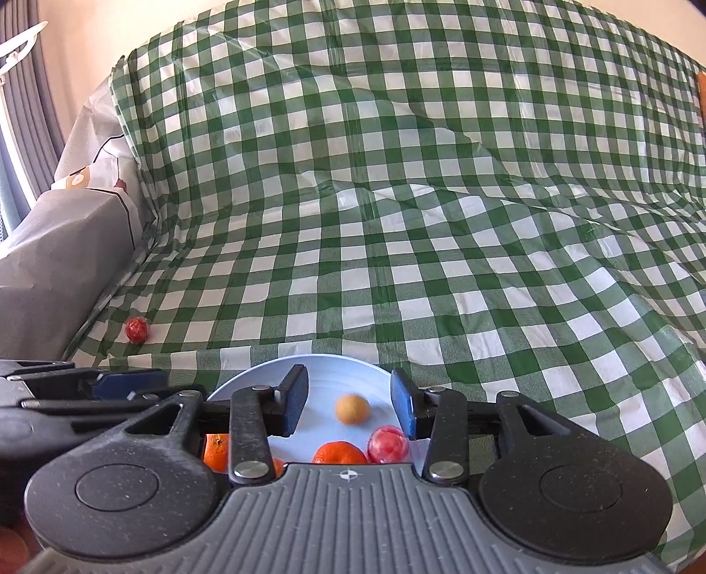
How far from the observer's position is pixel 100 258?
0.401 metres

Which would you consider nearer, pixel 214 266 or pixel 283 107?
pixel 214 266

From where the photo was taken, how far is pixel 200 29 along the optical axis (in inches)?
17.11

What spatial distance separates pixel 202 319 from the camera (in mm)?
374

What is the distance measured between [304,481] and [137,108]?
2.364ft

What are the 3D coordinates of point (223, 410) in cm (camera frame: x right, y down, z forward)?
(-3.5, 3.3, 8.5)

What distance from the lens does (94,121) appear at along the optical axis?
498 millimetres

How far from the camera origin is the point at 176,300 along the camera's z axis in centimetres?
40.4

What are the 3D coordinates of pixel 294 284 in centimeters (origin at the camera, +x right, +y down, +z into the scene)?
(-6.6, -1.4, 40.3)

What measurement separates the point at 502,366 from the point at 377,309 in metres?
0.144

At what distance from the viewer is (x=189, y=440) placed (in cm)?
6.5

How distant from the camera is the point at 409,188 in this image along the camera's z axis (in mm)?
494

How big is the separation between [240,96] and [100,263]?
373mm

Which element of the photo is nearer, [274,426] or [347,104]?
[274,426]

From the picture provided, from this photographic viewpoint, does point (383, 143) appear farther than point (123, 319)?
Yes

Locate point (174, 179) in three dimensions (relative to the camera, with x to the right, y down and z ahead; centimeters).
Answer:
(-33.3, -22.4, 54.4)

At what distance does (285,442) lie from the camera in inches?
9.66

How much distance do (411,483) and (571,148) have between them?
68.9cm

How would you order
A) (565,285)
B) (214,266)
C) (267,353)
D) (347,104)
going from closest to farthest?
(267,353)
(565,285)
(214,266)
(347,104)

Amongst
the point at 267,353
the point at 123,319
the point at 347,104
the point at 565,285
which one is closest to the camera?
the point at 267,353

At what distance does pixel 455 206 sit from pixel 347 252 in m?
0.177

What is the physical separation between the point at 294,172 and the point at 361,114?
153 mm

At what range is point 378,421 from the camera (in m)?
0.246
